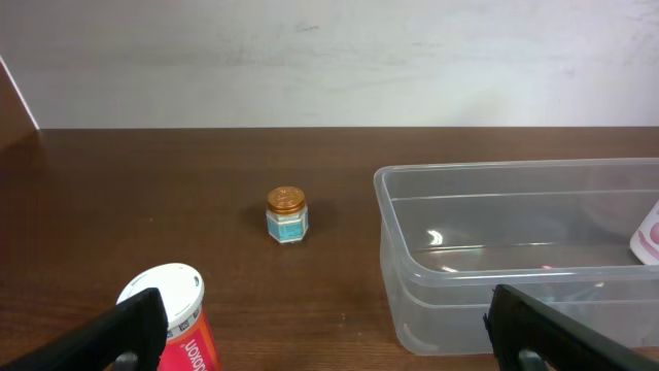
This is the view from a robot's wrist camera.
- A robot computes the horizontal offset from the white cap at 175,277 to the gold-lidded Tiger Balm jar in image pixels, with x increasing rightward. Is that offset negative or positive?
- positive
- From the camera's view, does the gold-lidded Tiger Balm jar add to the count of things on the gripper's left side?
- yes
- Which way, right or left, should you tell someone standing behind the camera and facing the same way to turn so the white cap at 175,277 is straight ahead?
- left
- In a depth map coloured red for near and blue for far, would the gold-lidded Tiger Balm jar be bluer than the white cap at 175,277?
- yes
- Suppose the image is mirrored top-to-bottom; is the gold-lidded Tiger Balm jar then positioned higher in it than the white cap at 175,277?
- no
